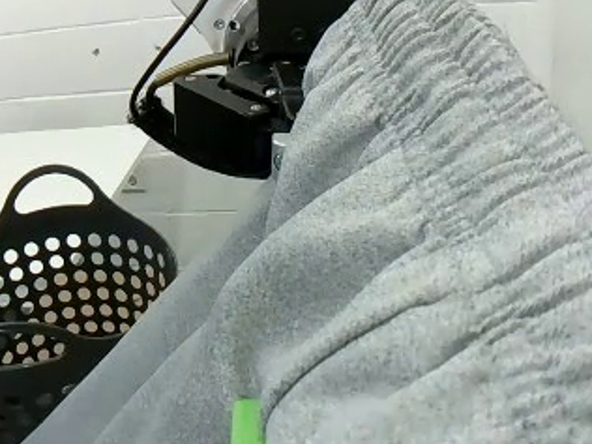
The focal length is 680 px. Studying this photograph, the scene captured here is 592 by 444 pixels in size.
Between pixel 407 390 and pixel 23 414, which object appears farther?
pixel 23 414

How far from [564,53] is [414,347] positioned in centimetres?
174.4

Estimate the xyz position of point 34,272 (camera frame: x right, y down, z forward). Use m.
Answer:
(-0.263, 0.052, 0.649)

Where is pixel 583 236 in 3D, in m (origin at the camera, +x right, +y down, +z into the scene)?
(0.042, 0.002, 0.093)

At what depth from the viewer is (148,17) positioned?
64.62 inches

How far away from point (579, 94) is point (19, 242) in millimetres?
1516

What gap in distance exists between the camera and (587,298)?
8.8 cm

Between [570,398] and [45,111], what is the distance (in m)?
1.84

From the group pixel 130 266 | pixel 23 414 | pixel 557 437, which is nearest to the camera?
pixel 557 437

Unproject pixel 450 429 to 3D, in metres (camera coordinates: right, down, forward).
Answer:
(0.021, 0.028, 0.087)

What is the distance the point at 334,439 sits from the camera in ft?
0.32

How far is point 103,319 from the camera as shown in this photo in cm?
68.5

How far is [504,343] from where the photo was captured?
9.0 cm

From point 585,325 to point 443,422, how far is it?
0.077 feet

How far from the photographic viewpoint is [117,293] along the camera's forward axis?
2.196 feet

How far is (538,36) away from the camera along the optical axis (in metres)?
1.63

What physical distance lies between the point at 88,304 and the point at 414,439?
0.64m

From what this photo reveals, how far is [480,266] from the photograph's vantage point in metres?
0.10

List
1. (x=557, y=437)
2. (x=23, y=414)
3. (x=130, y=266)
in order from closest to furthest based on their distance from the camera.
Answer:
(x=557, y=437), (x=23, y=414), (x=130, y=266)

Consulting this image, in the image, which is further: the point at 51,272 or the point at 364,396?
the point at 51,272

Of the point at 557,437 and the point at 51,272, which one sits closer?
the point at 557,437

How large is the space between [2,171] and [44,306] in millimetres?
659

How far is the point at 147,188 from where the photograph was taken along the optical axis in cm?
193.6
